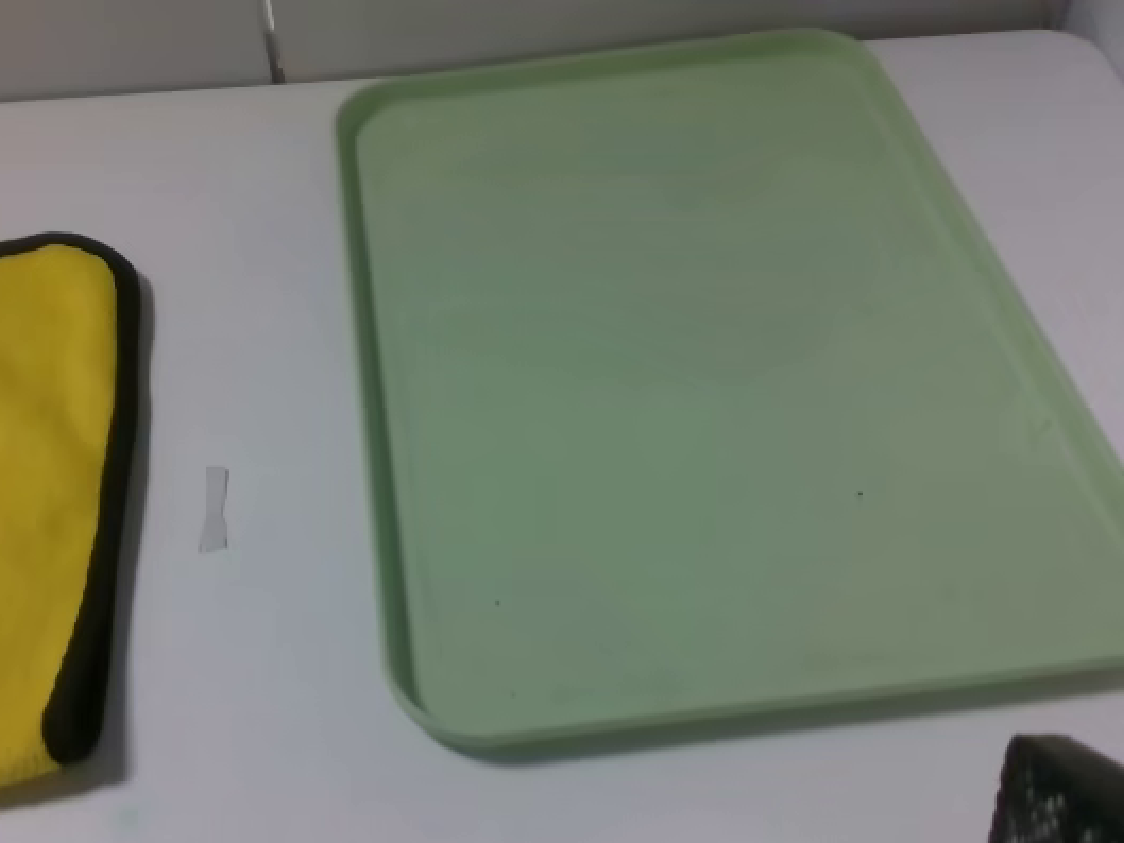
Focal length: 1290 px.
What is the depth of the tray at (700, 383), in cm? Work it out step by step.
Real span ≈ 27.6 cm
Edges: (372, 428), (1049, 344)
Span in the image = √((1049 - 372)² + (428 - 344)²) = 682 px
Depth = focal length × real span / span in the image = 1290 × 27.6 / 682 = 52.2 cm
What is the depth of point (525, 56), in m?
0.673
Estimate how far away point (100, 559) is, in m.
0.472
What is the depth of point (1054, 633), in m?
0.443
